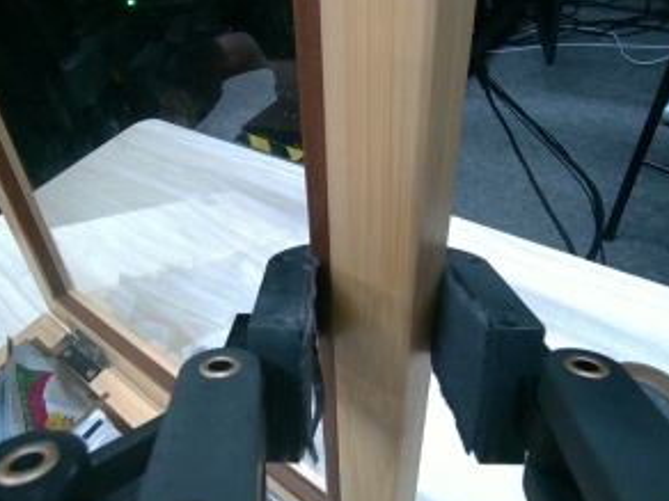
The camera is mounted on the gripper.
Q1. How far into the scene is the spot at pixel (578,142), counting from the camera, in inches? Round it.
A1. about 54 in

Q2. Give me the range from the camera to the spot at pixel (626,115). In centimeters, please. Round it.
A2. about 141 cm

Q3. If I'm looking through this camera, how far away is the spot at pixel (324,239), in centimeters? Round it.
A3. about 8 cm

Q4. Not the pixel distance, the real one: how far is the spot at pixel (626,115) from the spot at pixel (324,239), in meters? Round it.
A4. about 1.61 m

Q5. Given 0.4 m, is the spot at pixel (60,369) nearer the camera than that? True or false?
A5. true

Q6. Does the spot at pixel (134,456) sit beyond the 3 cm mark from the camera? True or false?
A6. true

